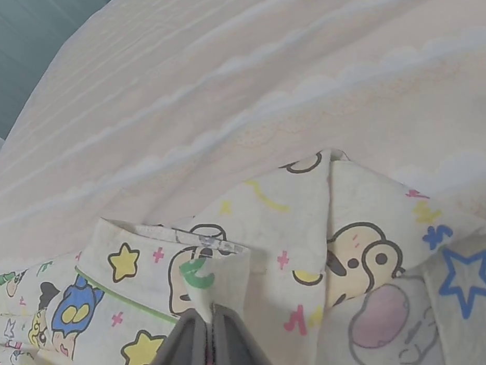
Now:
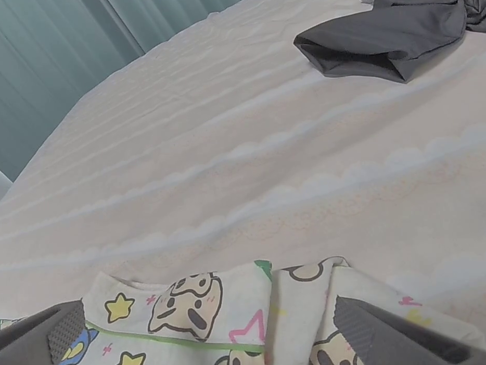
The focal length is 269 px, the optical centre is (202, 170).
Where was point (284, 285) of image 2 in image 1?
[283, 181]
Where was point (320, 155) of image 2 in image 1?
[312, 60]
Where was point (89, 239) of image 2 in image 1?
[84, 174]
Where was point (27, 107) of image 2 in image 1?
[10, 63]
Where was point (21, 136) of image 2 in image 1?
[8, 95]
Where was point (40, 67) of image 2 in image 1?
[17, 21]
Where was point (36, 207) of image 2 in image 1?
[30, 156]
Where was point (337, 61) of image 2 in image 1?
out of view
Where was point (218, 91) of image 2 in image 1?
[203, 13]
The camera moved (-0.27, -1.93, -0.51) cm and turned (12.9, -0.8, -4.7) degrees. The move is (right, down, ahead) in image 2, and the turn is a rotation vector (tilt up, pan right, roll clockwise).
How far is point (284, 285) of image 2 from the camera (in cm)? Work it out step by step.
Same point in image 1: (283, 181)
Lens distortion: too large to triangulate
Estimated depth ≈ 12.4 cm
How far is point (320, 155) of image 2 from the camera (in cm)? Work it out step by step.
Same point in image 1: (312, 60)
Lens distortion: too large to triangulate
Estimated depth ≈ 18.8 cm
